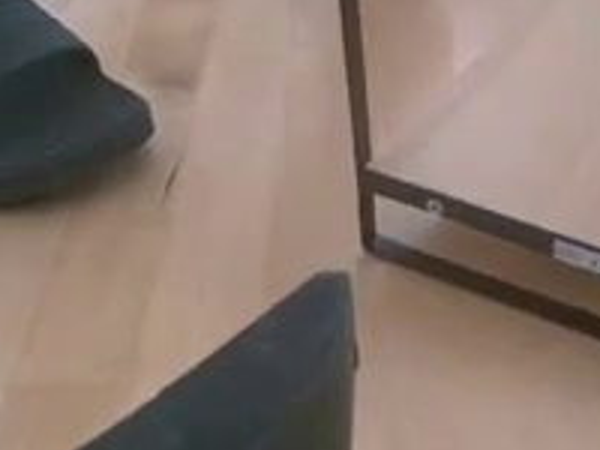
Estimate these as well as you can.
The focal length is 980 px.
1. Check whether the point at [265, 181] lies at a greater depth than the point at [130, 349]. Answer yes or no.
yes
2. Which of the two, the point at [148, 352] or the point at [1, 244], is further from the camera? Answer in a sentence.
The point at [1, 244], it's more distant.
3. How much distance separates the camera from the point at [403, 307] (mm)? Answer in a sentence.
That's 399 millimeters.
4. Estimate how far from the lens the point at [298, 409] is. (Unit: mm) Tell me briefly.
Looks like 76 millimeters.
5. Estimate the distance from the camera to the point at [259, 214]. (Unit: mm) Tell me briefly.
Maybe 454 millimeters.
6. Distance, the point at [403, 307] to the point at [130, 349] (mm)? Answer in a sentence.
I get 109 millimeters.
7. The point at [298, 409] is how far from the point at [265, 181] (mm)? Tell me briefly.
Around 401 millimeters, point to point.
